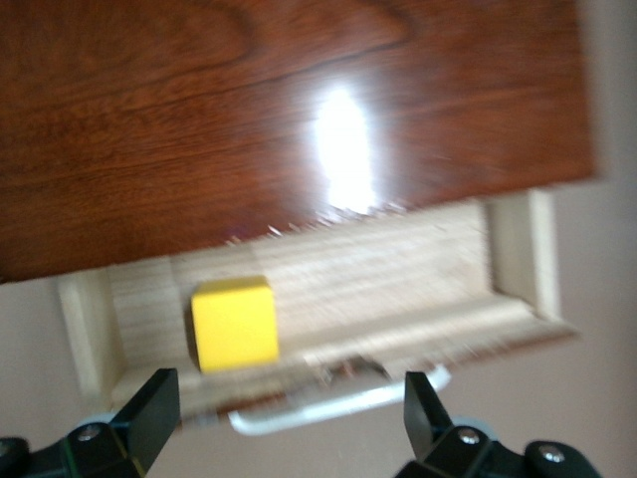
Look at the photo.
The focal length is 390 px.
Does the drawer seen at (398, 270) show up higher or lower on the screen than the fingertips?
Higher
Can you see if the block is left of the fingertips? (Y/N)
Y
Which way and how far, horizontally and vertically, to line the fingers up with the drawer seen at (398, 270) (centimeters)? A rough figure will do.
Right 7 centimeters, up 2 centimeters
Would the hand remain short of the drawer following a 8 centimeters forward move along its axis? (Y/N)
Y
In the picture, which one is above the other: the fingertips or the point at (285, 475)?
The fingertips
